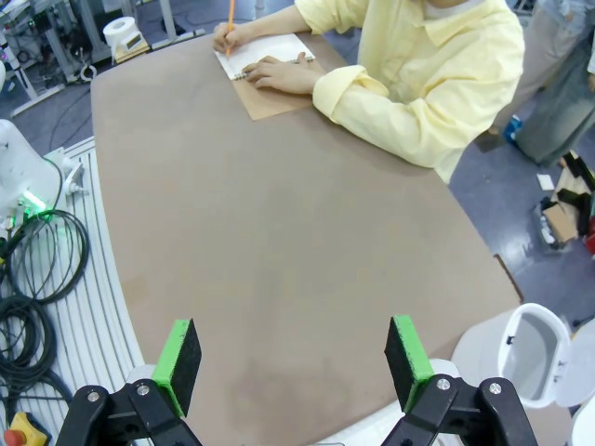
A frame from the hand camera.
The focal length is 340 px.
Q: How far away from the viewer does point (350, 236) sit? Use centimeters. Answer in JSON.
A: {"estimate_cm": 53.7}
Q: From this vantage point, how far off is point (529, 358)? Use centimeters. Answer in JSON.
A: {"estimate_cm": 40.5}
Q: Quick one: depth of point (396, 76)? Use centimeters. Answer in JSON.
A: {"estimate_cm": 71.7}
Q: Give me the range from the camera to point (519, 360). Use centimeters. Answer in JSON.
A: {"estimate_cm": 42.2}
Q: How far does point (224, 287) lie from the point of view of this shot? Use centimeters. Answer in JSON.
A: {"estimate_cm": 49.0}
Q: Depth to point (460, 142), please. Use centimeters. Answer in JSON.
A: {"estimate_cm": 54.1}
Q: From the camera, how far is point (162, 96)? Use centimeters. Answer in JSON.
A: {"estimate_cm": 65.6}
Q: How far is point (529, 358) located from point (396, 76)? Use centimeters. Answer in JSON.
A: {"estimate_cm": 65.3}
